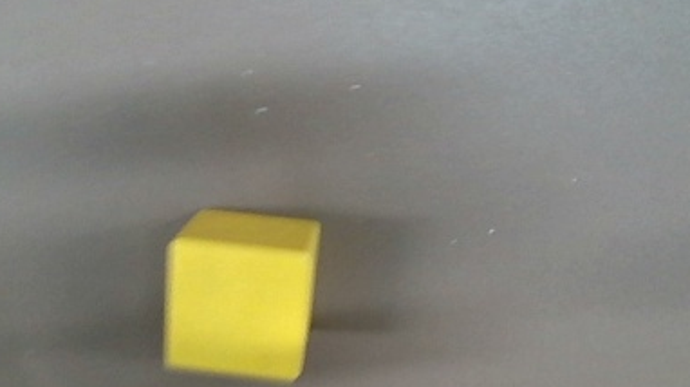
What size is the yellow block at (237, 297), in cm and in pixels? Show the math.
Actual size ≈ 6.5 cm
Edge pixels: (229, 373), (247, 213)
Size in pixels = √((247 − 229)² + (373 − 213)²) = 161 px
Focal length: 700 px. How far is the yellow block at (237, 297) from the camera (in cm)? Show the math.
Distance from the camera = focal length × actual size / size in pixels = 700 × 6.5 / 161 = 28.3 cm
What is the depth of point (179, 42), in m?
0.274
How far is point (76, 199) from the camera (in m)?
0.293
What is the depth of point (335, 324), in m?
0.305
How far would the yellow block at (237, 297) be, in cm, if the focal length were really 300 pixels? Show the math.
Distance from the camera = focal length × actual size / size in pixels = 300 × 6.5 / 161 = 12.1 cm
